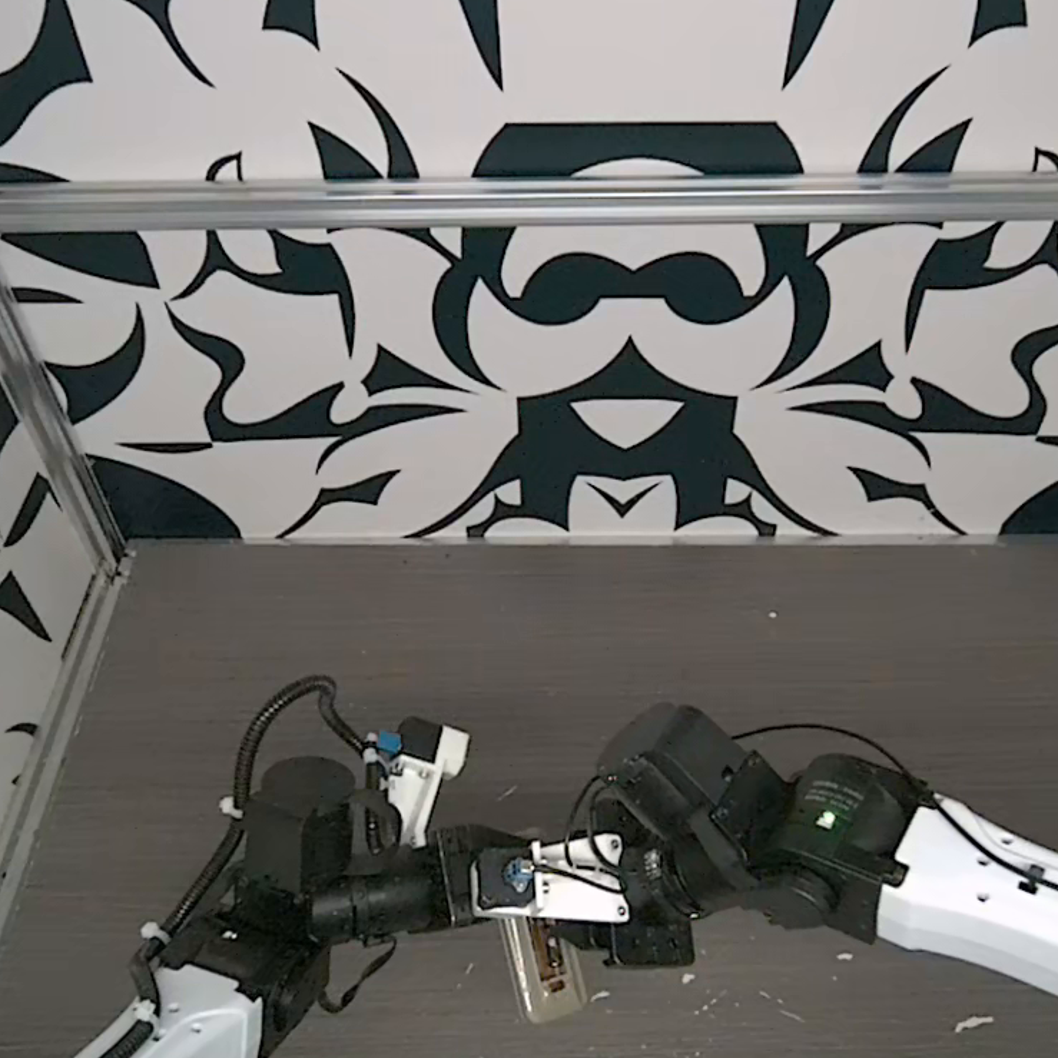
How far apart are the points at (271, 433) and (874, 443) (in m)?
0.643
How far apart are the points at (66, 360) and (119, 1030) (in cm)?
77.1
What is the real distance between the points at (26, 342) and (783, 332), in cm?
73.8
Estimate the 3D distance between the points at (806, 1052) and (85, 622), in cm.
89.6
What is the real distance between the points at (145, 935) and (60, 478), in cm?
69.8
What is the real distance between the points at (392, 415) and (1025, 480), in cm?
70.1
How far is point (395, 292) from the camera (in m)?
1.036
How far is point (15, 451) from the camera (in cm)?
109.2
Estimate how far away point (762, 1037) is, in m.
0.890
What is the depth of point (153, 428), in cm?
115.0
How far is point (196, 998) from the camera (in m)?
0.573
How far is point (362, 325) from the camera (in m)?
1.058
